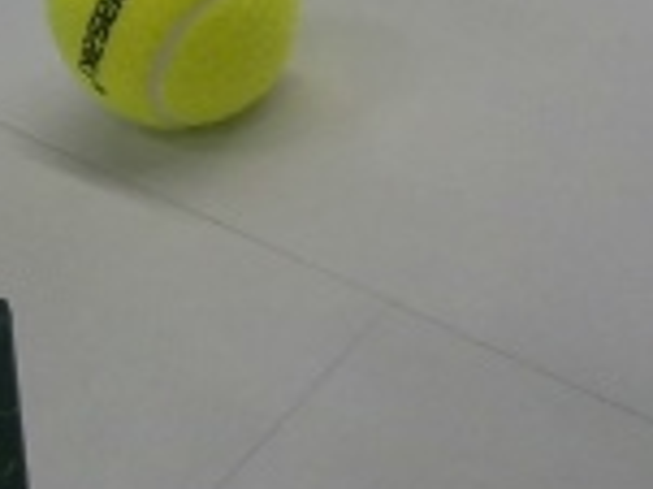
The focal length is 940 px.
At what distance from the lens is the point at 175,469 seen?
187 mm

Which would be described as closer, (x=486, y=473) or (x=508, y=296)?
(x=486, y=473)

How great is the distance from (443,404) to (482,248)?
4.7 cm

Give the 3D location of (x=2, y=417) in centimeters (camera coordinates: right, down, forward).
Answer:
(-3.1, 1.6, 8.8)

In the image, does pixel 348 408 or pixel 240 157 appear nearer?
pixel 348 408

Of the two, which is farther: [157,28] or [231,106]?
[231,106]

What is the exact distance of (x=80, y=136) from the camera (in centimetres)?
27.5

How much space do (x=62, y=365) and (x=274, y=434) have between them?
0.177 ft

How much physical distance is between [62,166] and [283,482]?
0.126 m

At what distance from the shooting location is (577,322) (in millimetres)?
205

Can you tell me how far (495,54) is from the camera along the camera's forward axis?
28.6cm

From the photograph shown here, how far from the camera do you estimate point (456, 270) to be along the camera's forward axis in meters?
0.220

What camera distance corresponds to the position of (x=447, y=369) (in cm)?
19.9

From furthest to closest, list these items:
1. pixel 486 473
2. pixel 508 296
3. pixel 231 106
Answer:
pixel 231 106
pixel 508 296
pixel 486 473

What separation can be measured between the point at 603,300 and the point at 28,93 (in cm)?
18.6

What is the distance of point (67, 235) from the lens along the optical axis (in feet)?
0.799

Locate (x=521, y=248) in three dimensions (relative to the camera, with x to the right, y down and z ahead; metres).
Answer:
(0.046, 0.001, 0.224)

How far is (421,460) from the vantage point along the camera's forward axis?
183 mm

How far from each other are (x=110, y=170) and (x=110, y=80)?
0.094 ft

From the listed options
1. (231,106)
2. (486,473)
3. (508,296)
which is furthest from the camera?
(231,106)

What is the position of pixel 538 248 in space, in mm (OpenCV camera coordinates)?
(50, 1, 223)

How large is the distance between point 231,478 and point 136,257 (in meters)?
0.072

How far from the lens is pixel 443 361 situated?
0.201 m
